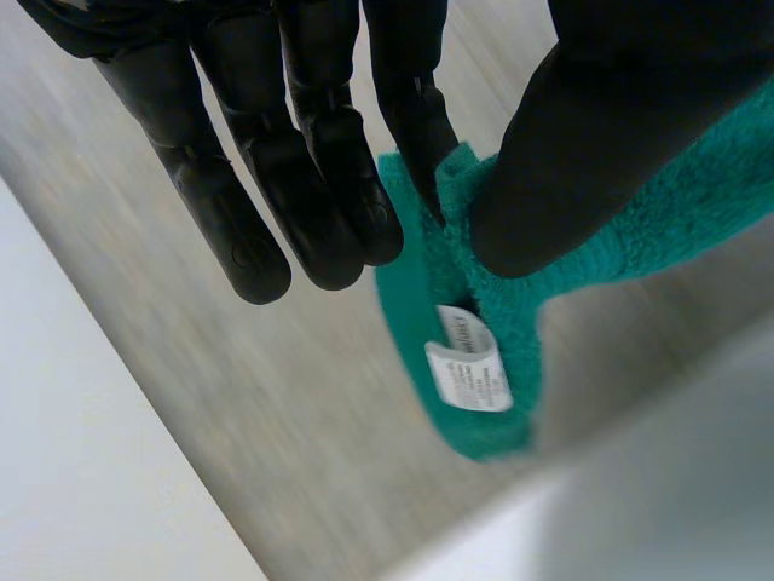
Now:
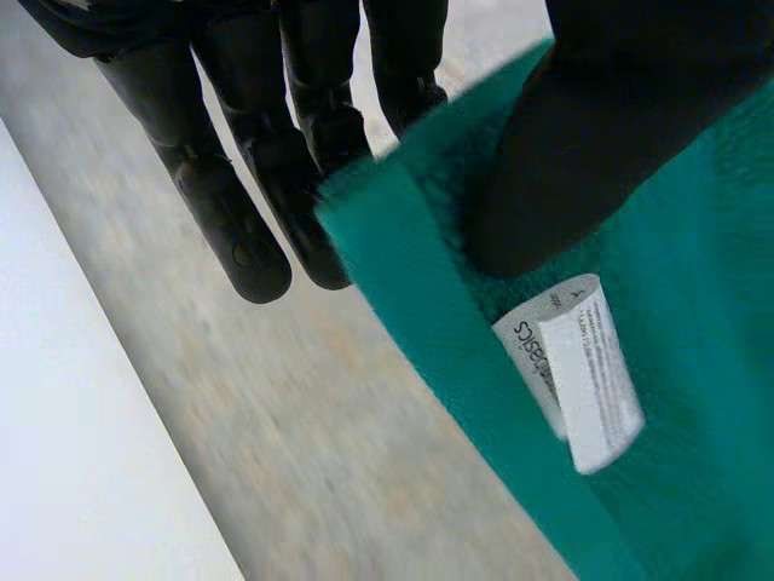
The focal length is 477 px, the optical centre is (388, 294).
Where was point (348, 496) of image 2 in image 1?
[194, 269]
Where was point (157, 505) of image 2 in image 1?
[12, 264]
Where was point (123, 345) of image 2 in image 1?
out of view
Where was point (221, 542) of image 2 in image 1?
[79, 300]
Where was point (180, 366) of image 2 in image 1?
[29, 142]
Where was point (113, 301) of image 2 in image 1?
out of view
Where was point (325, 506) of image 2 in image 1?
[173, 276]
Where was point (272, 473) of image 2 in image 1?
[125, 247]
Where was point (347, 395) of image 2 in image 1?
hidden
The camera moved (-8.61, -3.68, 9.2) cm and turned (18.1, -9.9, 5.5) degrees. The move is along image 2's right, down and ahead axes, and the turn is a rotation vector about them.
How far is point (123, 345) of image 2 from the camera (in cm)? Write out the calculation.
In image 1: out of view, so can't triangulate
Estimated depth ≈ 59.8 cm
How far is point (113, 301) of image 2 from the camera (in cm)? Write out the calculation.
In image 1: out of view, so can't triangulate
Estimated depth ≈ 62.3 cm
